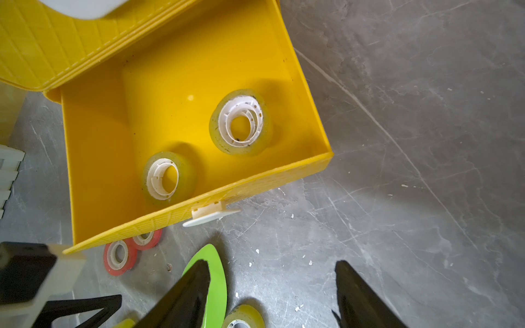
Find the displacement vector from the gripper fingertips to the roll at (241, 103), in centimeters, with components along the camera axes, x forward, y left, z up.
(5.6, 2.1, 9.8)

